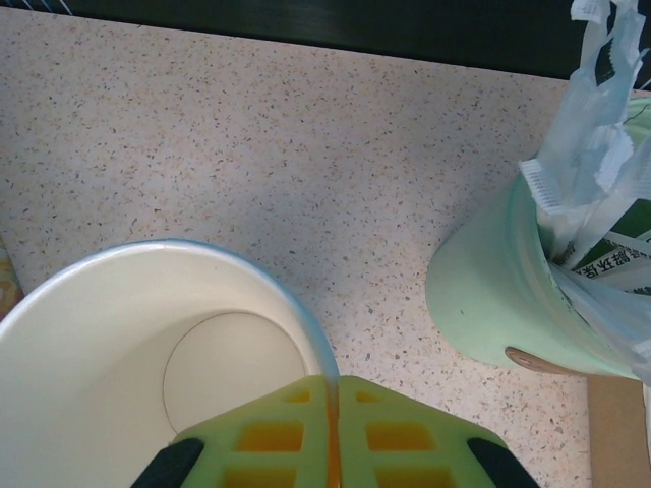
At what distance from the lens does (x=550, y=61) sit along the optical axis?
0.32 m

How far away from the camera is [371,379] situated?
276 mm

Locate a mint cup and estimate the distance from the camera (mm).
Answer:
[488, 285], 180 mm

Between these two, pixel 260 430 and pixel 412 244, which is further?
pixel 412 244

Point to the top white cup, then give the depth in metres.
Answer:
(122, 357), 0.128 metres

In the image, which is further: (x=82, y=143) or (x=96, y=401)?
(x=82, y=143)

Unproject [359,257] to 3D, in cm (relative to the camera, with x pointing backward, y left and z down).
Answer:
(-29.7, -2.4, 0.7)

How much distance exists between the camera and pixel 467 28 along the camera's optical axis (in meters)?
0.31

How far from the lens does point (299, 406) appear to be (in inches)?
2.93

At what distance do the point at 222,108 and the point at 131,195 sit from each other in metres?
0.10

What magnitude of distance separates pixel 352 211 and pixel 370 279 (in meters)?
0.05

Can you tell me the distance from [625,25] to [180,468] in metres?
0.13

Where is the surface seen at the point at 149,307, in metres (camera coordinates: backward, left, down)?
(-0.124, 0.055, 0.019)

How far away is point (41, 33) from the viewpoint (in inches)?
13.63

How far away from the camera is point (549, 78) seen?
33.4 cm

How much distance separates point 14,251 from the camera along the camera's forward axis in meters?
0.30

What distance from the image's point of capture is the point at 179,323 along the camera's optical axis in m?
0.14

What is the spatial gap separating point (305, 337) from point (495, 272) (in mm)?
111

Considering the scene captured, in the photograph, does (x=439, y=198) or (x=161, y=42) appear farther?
(x=161, y=42)
